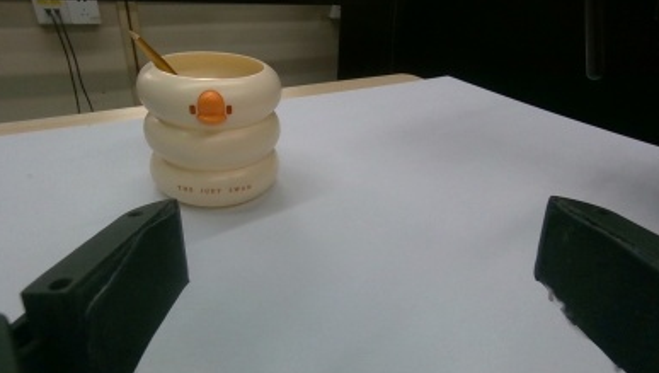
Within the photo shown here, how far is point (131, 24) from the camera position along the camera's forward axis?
1.300 metres

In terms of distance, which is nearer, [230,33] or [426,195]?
[426,195]

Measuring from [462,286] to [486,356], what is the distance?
0.161 ft

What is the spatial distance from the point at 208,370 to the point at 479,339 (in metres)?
0.144

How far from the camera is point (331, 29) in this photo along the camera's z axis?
189.3cm

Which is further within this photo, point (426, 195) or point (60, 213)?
point (426, 195)

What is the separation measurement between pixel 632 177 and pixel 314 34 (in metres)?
1.666

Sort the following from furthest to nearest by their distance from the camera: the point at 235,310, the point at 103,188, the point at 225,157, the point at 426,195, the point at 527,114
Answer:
the point at 527,114 > the point at 426,195 > the point at 103,188 > the point at 225,157 > the point at 235,310

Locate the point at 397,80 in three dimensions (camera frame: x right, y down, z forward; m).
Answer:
(0.133, -0.207, 0.724)

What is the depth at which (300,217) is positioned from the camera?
283mm

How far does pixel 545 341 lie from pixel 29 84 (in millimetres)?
1516

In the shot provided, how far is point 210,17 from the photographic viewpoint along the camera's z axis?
1471mm

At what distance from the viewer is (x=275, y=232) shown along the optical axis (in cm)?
26.4

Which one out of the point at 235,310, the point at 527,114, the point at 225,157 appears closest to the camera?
the point at 235,310

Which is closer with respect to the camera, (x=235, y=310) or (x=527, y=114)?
(x=235, y=310)

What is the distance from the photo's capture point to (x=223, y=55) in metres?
0.299

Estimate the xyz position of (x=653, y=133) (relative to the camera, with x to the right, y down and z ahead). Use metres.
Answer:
(0.803, -0.131, 0.926)

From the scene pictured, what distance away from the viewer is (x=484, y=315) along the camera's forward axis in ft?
0.721

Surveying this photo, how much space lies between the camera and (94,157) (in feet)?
1.074

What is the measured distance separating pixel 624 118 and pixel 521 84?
293 millimetres

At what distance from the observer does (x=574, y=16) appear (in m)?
0.999

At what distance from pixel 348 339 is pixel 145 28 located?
149.1cm

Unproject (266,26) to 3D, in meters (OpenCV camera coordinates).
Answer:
(-0.285, -0.721, 1.651)
